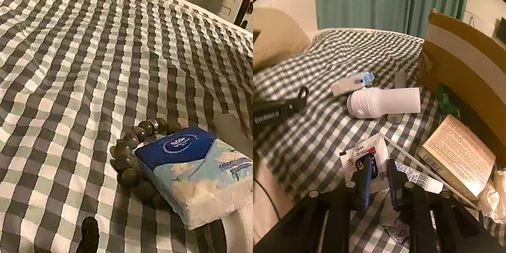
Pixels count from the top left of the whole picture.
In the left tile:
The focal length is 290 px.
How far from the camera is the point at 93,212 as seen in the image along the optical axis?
154mm

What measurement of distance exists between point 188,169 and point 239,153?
34mm

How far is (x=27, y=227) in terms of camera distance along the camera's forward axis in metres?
0.13

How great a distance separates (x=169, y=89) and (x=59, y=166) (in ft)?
0.49

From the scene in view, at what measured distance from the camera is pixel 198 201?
134mm

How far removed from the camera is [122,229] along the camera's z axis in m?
0.15

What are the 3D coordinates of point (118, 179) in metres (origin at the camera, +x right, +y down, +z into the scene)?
(-0.005, 0.033, 0.178)

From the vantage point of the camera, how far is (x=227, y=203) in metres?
0.14

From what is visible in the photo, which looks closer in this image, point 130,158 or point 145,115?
point 130,158

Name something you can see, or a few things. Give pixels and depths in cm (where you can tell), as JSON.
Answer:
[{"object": "blue tissue pack", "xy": [204, 172], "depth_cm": 14.8}, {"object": "thin black clip", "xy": [88, 248], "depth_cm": 10.4}, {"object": "bead bracelet", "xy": [126, 159]}]

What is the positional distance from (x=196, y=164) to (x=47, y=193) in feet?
0.28

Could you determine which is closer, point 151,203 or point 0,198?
point 0,198

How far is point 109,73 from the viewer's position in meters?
0.27

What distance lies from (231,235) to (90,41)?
0.811 ft

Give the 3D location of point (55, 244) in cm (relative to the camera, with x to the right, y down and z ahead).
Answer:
(-3.5, 5.8, 13.2)

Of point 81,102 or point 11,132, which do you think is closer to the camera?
point 11,132

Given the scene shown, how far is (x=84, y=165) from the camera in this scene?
17.7 centimetres

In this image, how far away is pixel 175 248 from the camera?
152mm
